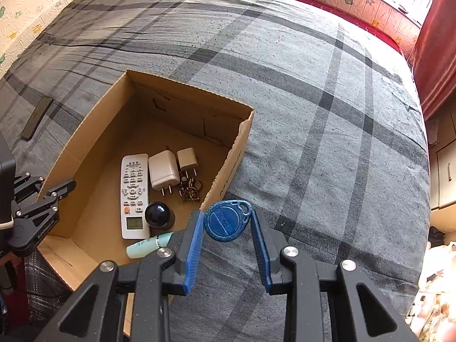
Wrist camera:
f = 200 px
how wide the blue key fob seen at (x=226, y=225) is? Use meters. about 0.027 m
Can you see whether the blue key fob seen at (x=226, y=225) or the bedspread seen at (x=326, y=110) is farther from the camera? the bedspread
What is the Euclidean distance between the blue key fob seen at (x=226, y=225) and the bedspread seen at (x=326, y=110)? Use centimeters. about 35.8 cm
